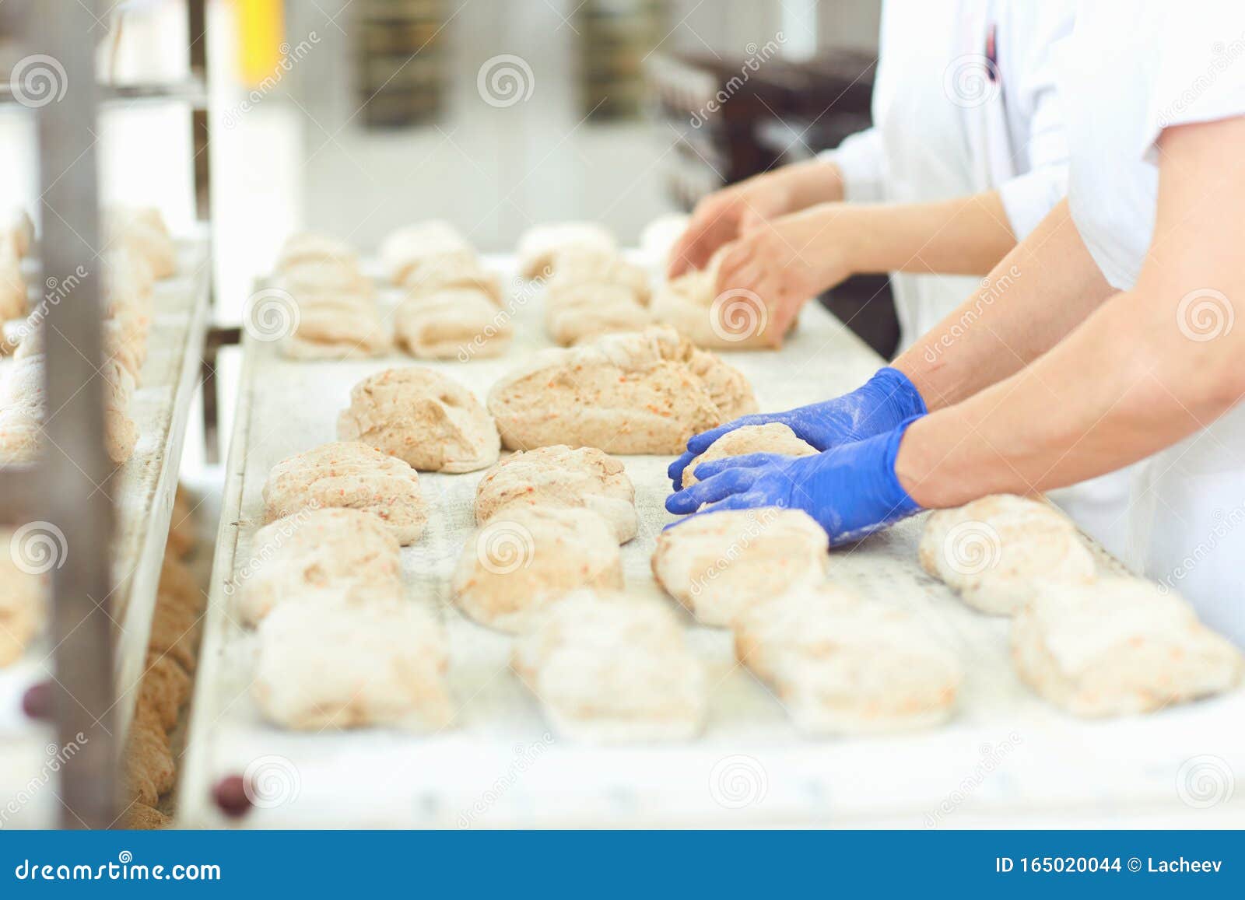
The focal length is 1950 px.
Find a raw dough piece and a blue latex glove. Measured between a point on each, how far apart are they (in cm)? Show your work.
Raw dough piece: at (620, 396), depth: about 142.5 cm
Blue latex glove: at (827, 418), depth: about 135.4 cm
Gap in the image plane: about 14.5 cm
Depth gap = 142.5 - 135.4 = 7.1 cm
Straight-line distance = sqrt(gap in the image plane^2 + depth gap^2) = sqrt(14.5^2 + 7.1^2) = 16.1 cm
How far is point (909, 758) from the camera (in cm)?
102.3
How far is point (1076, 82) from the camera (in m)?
1.185
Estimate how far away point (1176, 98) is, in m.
1.064
